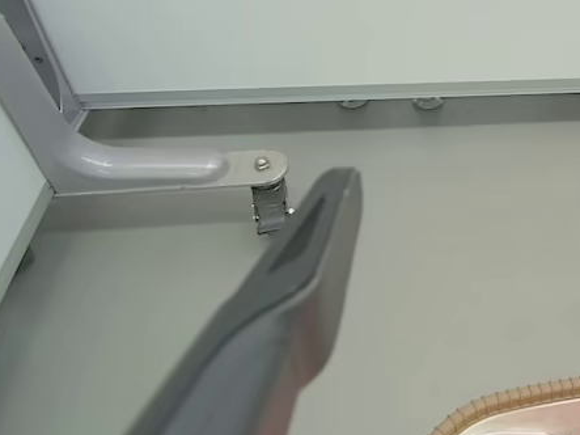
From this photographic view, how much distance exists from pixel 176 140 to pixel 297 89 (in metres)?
0.172

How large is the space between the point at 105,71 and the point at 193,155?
0.152 meters

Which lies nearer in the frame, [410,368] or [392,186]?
[410,368]

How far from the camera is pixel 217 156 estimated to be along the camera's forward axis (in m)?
0.645

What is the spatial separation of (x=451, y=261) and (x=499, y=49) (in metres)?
0.233

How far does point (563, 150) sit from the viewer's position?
2.273 ft

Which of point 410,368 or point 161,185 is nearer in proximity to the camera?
point 410,368

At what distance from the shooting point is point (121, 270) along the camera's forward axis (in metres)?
0.685

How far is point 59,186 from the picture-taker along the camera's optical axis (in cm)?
65.1

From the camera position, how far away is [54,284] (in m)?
0.687

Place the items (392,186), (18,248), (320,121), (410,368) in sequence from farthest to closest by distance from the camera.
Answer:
(320,121)
(392,186)
(18,248)
(410,368)

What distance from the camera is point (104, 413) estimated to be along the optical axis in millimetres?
587

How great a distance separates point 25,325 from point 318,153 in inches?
12.79

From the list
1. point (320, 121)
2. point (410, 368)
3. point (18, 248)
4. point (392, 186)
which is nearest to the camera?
point (410, 368)

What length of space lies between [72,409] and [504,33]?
0.521 metres

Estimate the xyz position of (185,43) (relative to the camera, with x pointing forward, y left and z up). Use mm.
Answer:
(682, 102, 177)

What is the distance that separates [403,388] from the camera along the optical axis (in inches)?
21.41

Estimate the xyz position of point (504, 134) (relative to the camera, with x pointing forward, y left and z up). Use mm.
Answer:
(727, -253, 99)

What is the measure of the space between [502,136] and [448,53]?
5.40 inches

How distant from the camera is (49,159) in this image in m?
0.626

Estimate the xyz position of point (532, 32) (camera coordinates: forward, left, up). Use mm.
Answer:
(618, -248, 194)

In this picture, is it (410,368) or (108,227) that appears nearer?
(410,368)

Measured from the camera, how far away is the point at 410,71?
0.674 meters
